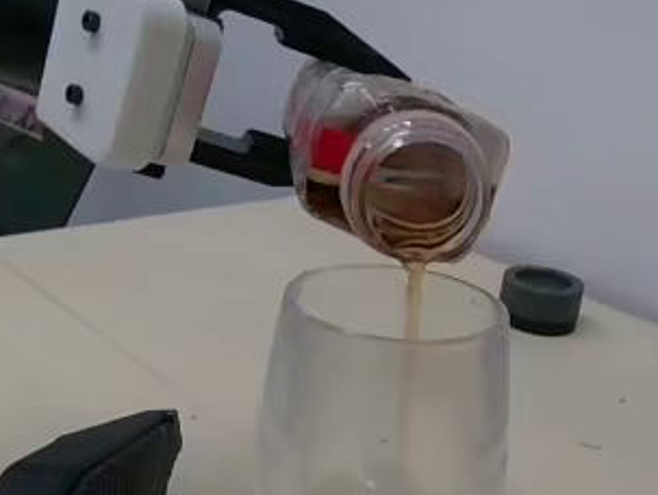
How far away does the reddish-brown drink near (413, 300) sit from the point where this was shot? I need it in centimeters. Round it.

around 23 centimetres

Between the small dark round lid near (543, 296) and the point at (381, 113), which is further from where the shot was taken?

the small dark round lid near (543, 296)

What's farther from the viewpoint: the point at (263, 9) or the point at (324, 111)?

the point at (263, 9)

